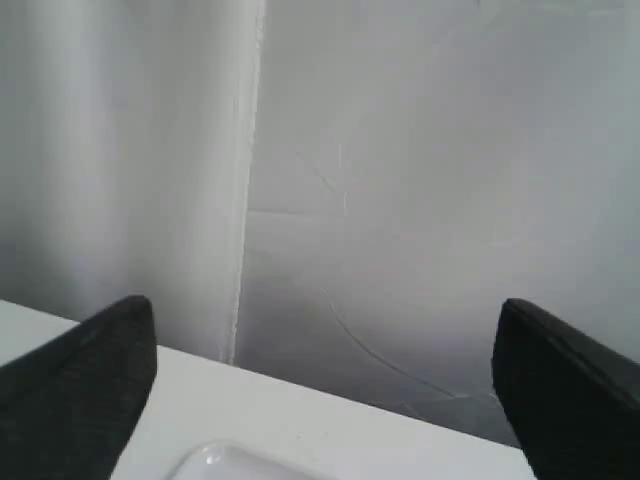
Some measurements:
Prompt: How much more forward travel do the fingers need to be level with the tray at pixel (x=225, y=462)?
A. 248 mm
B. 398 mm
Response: A.

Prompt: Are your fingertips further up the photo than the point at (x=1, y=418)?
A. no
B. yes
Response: B.

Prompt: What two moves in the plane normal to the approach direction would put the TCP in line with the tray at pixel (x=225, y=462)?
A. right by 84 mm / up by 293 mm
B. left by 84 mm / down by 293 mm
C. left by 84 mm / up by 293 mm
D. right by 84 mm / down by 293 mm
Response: B.

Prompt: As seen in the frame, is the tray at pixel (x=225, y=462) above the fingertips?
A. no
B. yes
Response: A.

